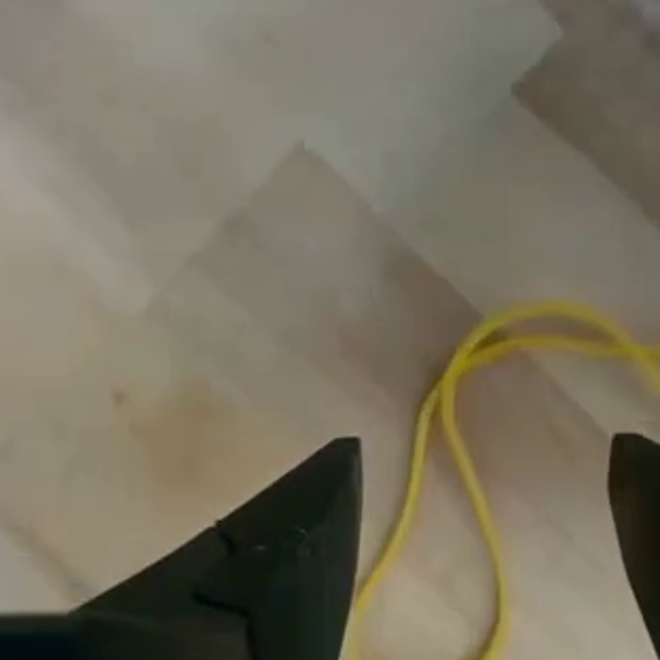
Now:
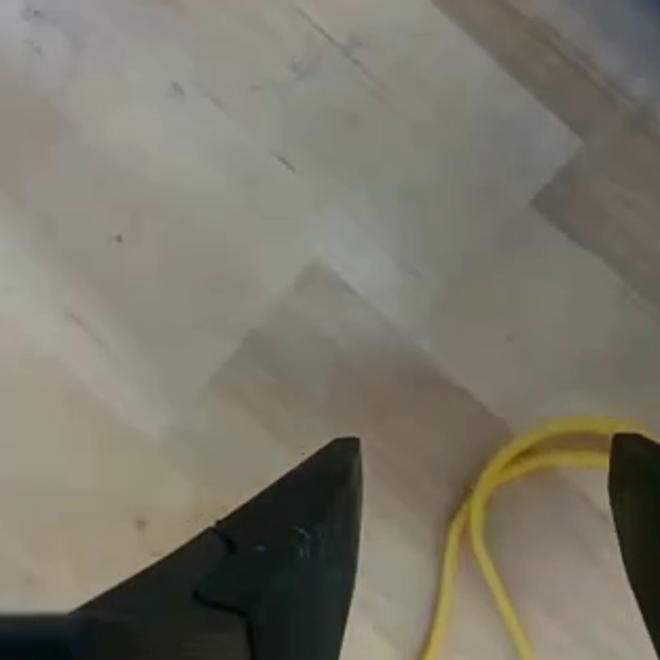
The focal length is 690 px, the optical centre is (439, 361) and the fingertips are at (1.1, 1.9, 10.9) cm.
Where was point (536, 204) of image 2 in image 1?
[516, 92]
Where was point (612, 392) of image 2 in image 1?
[580, 278]
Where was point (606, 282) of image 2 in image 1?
[583, 172]
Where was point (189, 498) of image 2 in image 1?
[167, 375]
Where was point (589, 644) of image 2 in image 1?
[553, 523]
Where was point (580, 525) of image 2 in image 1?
[546, 405]
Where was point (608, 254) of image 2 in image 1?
[586, 146]
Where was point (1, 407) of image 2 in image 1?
out of view
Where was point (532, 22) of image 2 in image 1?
out of view
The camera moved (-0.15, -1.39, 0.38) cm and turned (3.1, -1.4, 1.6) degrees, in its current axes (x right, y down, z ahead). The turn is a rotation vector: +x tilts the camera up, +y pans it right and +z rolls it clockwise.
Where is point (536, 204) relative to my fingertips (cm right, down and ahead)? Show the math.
Match in image 1: (516, 92)
Lens distortion: small
Without the rotation = (516, 92) rotated by (-3.1, 1.4, -1.6) degrees = (525, 131)
Parallax in y = 131 - 204 = -73 px
Pixels from centre = 131 - 361 = -230 px
Depth = (focal length · move down - pixels from centre · move ahead) / parallax = (690 · (-1.39) - (-230) · 0.38) / (-73) = (-959.1 - (-87.4)) / (-73) = -871.7 / (-73) = 11.9 cm
Right of the camera = (x - centre x) · depth / focal length = (536 - 439) · 11.9 / 690 = 1.7 cm
Down from the camera = (y - centre y) · depth / focal length = (204 - 361) · 11.9 / 690 = -2.7 cm
From the fingertips = (right, down, depth) - fingertips = (1.7, -2.7, 11.9) - (1.1, 1.9, 10.9) = (0.6, -4.6, 1.0) cm
Is that point where the fingertips would close? no
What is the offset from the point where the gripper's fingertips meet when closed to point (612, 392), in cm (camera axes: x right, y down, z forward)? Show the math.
Match in image 1: (580, 278)
Lens distortion: small
Without the rotation = (580, 278) rotated by (-3.1, 1.4, -1.6) degrees = (595, 311)
Parallax in y = 311 - 392 = -81 px
Pixels from centre = 311 - 361 = -50 px
Depth = (focal length · move down - pixels from centre · move ahead) / parallax = (690 · (-1.39) - (-50) · 0.38) / (-81) = (-959.1 - (-19)) / (-81) = -940.1 / (-81) = 11.6 cm
Right of the camera = (x - centre x) · depth / focal length = (612 - 439) · 11.6 / 690 = 2.9 cm
Down from the camera = (y - centre y) · depth / focal length = (392 - 361) · 11.6 / 690 = 0.5 cm
From the fingertips = (right, down, depth) - fingertips = (2.9, 0.5, 11.6) - (1.1, 1.9, 10.9) = (1.8, -1.4, 0.7) cm
Is that point where the fingertips would close? maybe
